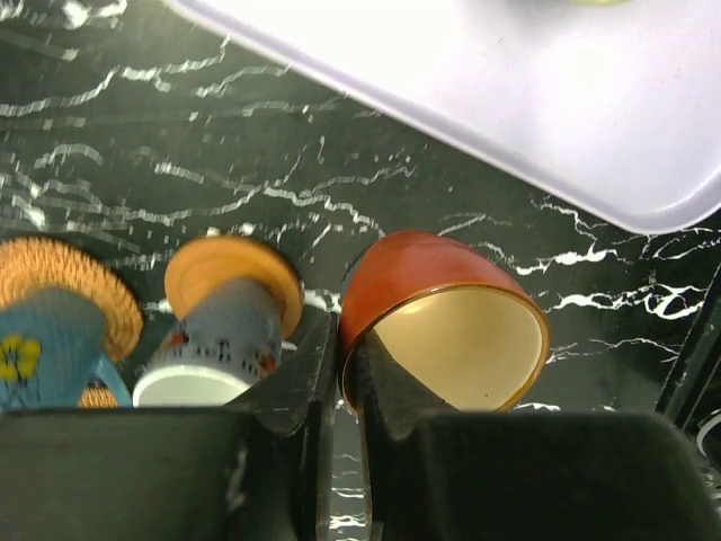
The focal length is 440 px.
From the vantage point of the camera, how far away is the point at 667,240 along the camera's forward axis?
0.834ft

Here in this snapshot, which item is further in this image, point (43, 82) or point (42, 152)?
point (42, 152)

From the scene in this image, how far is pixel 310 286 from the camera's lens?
28.6cm

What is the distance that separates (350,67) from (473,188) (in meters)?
0.091

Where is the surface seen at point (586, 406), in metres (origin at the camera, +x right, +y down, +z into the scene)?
(0.179, 0.102, 0.336)

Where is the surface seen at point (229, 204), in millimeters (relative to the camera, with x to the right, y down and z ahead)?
(-71, -40, 256)

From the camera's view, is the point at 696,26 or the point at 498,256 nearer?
the point at 696,26

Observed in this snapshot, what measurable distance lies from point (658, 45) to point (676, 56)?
11 mm

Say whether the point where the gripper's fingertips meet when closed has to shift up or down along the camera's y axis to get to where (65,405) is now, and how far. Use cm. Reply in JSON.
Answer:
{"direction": "down", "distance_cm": 5.5}

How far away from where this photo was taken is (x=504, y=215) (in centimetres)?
25.1

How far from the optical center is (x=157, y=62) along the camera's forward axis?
0.704 ft

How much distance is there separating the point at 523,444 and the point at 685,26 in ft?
0.791

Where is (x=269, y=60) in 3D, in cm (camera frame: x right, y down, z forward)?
(-4.0, -10.2, 21.1)

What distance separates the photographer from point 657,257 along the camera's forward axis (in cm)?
26.0

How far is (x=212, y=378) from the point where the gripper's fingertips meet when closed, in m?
0.083

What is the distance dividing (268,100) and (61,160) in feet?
0.413

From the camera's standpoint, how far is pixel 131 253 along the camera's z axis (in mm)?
278

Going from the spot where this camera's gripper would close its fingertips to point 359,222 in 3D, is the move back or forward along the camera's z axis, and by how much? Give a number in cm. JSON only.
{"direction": "forward", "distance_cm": 10.9}

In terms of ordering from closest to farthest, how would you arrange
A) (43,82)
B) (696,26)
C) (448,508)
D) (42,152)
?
1. (448,508)
2. (696,26)
3. (43,82)
4. (42,152)

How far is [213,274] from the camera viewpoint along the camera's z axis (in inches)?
10.84

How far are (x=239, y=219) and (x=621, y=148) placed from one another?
210 millimetres

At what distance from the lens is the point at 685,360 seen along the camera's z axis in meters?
0.306

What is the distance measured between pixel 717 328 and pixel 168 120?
1.211ft

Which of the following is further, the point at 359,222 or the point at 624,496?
the point at 359,222

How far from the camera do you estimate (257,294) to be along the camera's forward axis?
26.4 centimetres

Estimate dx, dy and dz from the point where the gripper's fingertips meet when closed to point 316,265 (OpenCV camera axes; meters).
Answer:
(-0.021, -0.024, 0.127)

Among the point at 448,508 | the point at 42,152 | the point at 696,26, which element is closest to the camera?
the point at 448,508
